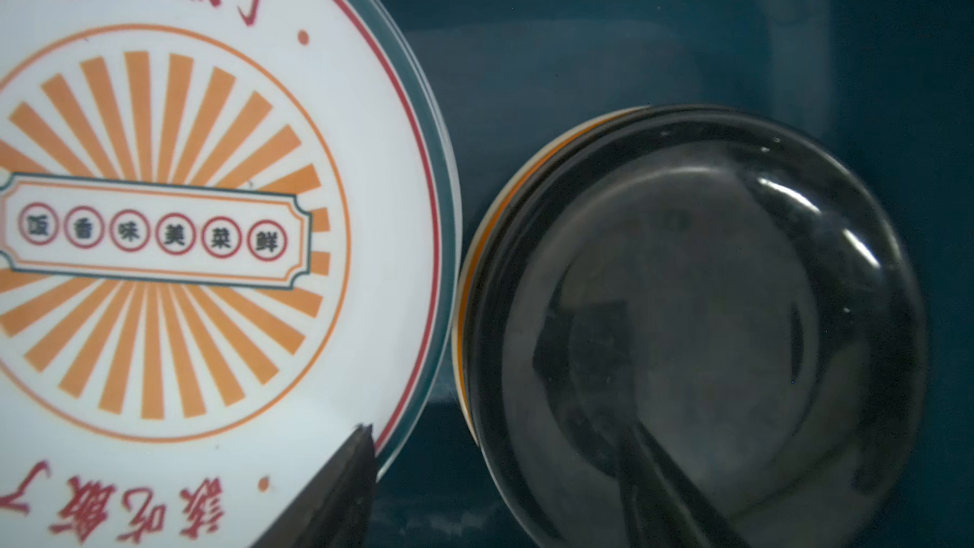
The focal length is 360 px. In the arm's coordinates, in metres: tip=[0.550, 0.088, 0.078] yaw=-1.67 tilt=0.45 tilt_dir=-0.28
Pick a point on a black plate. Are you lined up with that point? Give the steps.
Black plate: pixel (701, 310)
Going straight down, the gripper lands at: (481, 407)
Offset right in the picture: about 0.073 m
Offset up in the picture: about 0.028 m
Picture right, in the arm's axes = (cos(yaw), sin(yaw)) = (cos(-1.67), sin(-1.67)) = (-0.099, -0.995)
Picture up, in the arm's axes = (-sin(yaw), cos(yaw)) = (0.995, -0.099)
Move = offset right * picture right + offset up * picture up = 0.073 * (-0.099, -0.995) + 0.028 * (0.995, -0.099) = (0.021, -0.075) m
Target = tip + move = (0.550, 0.088) + (0.021, -0.075) = (0.571, 0.013) m
Distance to move = sqrt(0.021^2 + (-0.075)^2) = 0.078 m
Lined up (within 0.02 m)? 0.078 >= 0.02, so no
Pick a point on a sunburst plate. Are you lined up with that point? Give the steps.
Sunburst plate: pixel (168, 225)
Going straight down, the gripper lands at: (481, 407)
Offset right in the picture: about -0.094 m
Offset up in the picture: about 0.054 m
Picture right, in the arm's axes = (cos(yaw), sin(yaw)) = (cos(-1.67), sin(-1.67)) = (-0.099, -0.995)
Picture up, in the arm's axes = (-sin(yaw), cos(yaw)) = (0.995, -0.099)
Move = offset right * picture right + offset up * picture up = -0.094 * (-0.099, -0.995) + 0.054 * (0.995, -0.099) = (0.063, 0.088) m
Target = tip + move = (0.550, 0.088) + (0.063, 0.088) = (0.613, 0.176) m
Distance to move = sqrt(0.063^2 + 0.088^2) = 0.108 m
Lined up (within 0.02 m)? 0.108 >= 0.02, so no
